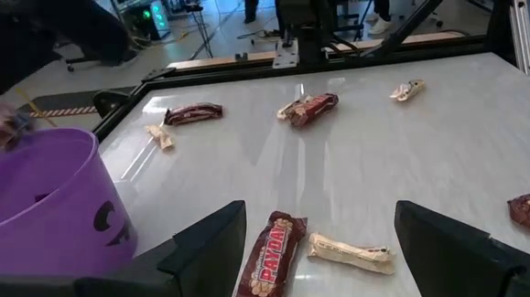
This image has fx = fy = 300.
Query: Give me the depth of the dark brown candy bar at x=263, y=279.
Result: ~0.236 m.
Query: What lateral correction lines the TCP up with the purple bucket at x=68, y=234?
Result: Left by 0.185 m.
Query: What side-to-side motion aligns the claw with the dark brown candy bar at x=263, y=279?
Result: Left by 0.036 m.
Query: Along the line the hand is pointing, how far ahead of the fingertips does the purple bucket lie?
Result: ~0.097 m.
Query: Robot, how far up or down in your own frame do you need to shift to line up with the purple bucket?
Result: Down by 0.070 m.
